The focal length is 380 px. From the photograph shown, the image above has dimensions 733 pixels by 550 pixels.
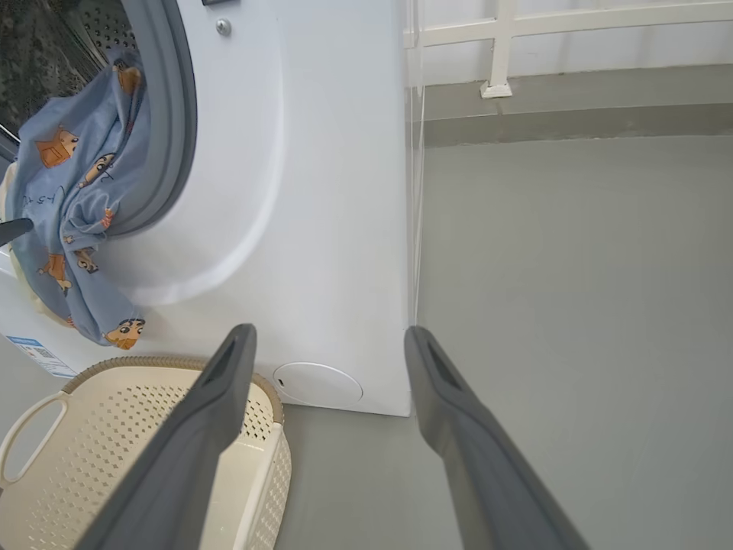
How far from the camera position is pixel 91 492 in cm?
39.5

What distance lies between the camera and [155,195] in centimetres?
27.3

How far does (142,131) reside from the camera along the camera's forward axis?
0.316 metres

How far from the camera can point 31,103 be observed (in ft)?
1.351

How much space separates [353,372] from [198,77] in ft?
0.988

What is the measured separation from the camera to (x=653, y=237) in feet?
2.208

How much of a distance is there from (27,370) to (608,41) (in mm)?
1479

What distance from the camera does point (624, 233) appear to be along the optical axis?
0.686 m

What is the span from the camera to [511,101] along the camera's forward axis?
0.965 metres

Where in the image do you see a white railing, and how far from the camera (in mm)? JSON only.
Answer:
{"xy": [502, 46], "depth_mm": 873}

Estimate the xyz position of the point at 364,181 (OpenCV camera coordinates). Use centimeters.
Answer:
(-0.1, -5.8, 23.2)

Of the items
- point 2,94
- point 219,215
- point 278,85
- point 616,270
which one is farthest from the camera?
point 616,270

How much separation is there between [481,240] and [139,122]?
0.574 metres

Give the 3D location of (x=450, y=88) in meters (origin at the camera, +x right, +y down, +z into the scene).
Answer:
(0.228, -0.508, 1.038)

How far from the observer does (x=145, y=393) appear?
43.7 cm

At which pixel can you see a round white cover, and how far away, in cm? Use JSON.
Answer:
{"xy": [318, 383], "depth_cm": 41.9}

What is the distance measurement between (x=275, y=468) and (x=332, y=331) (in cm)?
13.1

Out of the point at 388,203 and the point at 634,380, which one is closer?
the point at 388,203

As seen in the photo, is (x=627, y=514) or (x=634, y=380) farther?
(x=634, y=380)
